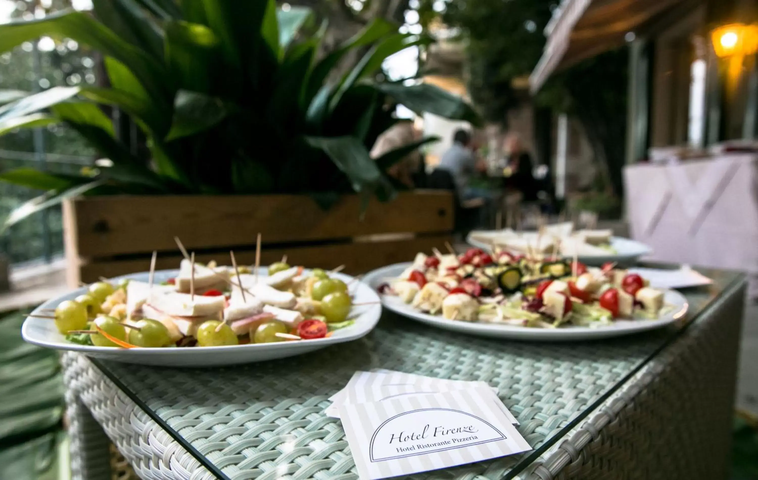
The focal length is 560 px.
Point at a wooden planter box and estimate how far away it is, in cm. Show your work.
Position in the image: (239, 226)
Edges: (66, 236), (451, 226)
Size in the image = sqrt((451 - 66)**2 + (236 - 226)**2) = 385 px
Real size ~ 68.5 cm
Distance = focal length * real size / size in the image = 560 * 68.5 / 385 = 99.6 cm
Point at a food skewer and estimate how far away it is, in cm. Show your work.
Position in the image: (192, 278)
Edges: (192, 252), (192, 301)
Size in the image = 301 - 252 = 49 px
Real size ~ 4.7 cm
Distance = focal length * real size / size in the image = 560 * 4.7 / 49 = 53.7 cm
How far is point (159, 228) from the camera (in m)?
0.919
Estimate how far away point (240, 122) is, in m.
0.949
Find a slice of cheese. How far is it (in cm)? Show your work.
Position in the image: (187, 304)
Edges: (147, 301), (223, 307)
Size in the image = sqrt((223 - 147)**2 + (307 - 301)**2) = 76 px
Real size ~ 7.1 cm
Distance = focal length * real size / size in the image = 560 * 7.1 / 76 = 52.3 cm
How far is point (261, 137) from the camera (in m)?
1.001
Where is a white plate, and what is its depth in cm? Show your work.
Position in the image: (206, 353)
Edges: (27, 341), (376, 323)
Size in the image = sqrt((376 - 27)**2 + (341 - 323)**2) = 349 px
Real size ~ 30.0 cm
Distance = focal length * real size / size in the image = 560 * 30.0 / 349 = 48.1 cm
